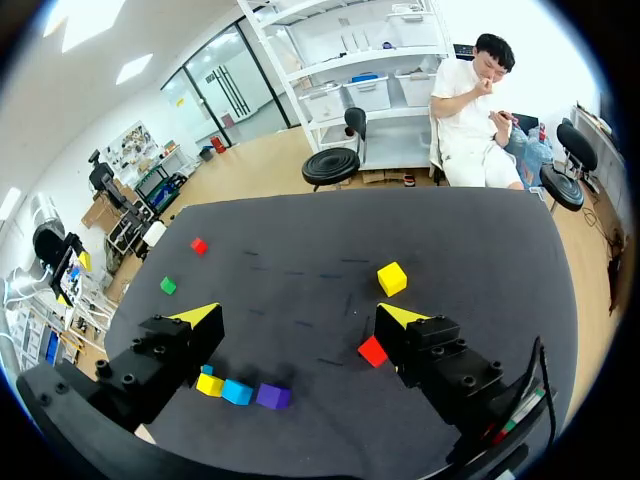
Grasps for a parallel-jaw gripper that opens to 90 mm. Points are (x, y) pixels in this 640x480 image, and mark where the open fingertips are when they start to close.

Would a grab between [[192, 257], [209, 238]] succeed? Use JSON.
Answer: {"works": true}

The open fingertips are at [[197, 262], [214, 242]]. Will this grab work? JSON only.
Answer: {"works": false, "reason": "misses"}

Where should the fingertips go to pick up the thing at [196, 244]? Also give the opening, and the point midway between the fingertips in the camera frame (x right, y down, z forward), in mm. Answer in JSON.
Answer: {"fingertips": [[193, 256], [210, 240]], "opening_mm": 66, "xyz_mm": [-275, 42, 510]}

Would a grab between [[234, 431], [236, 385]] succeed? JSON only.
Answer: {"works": false, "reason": "finger_hits_object"}

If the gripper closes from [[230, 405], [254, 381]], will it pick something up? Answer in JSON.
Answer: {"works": true}

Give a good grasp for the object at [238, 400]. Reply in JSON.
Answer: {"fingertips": [[238, 405], [247, 380]]}

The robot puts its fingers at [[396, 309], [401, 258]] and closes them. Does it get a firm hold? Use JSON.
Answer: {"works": true}

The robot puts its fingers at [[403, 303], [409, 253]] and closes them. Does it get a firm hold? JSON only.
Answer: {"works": false, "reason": "slips"}

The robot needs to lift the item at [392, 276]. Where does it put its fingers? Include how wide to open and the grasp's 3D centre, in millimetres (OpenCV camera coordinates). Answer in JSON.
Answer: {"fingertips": [[376, 292], [407, 274]], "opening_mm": 51, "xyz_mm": [118, 70, 268]}

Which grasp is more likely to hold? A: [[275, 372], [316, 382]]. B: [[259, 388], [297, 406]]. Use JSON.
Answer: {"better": "B", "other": "misses"}

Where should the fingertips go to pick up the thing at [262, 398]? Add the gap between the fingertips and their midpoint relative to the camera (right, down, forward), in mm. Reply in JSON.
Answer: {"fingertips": [[270, 372], [286, 421]], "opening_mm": 77, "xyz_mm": [-36, 214, 212]}

